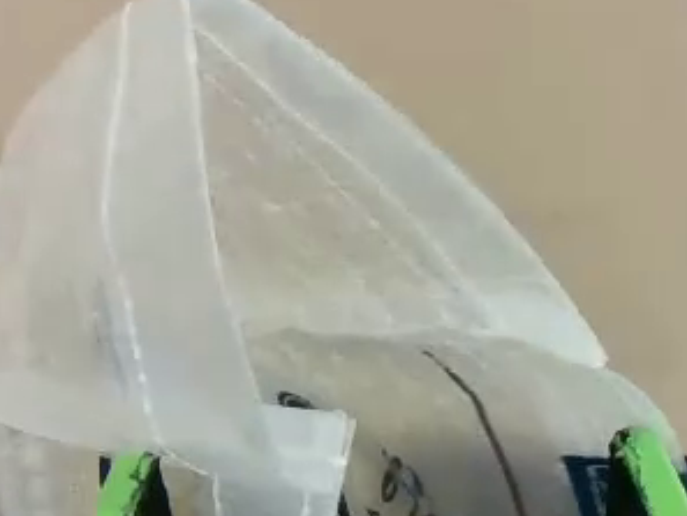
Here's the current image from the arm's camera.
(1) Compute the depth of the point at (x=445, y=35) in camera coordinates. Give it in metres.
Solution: 0.486 metres
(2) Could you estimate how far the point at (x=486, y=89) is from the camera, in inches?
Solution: 19.6 inches
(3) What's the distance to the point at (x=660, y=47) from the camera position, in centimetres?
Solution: 62.5 centimetres
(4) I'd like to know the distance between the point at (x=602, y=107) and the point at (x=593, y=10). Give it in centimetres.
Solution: 7.9 centimetres
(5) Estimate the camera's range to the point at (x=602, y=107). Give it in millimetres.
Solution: 563 millimetres
